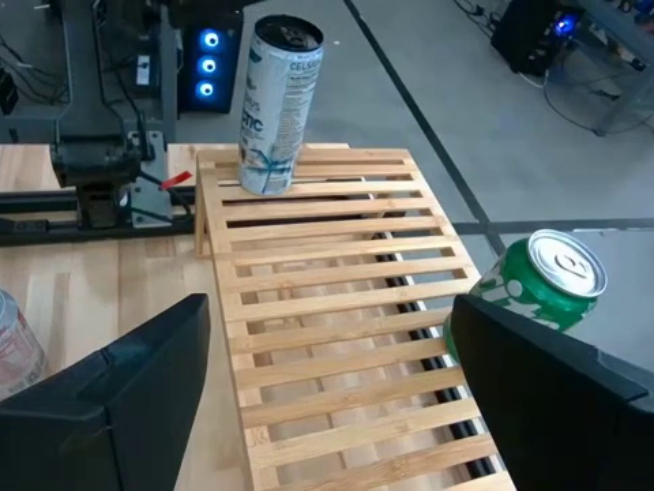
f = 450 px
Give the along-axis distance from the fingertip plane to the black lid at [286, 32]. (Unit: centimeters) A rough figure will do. 28
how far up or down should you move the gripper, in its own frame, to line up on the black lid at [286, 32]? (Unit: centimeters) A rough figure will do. 9 up
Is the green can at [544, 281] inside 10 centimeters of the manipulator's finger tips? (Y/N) N
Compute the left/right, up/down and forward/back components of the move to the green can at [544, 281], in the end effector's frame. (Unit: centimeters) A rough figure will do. 14 right, 7 down and 16 forward
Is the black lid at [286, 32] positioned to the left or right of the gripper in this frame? left
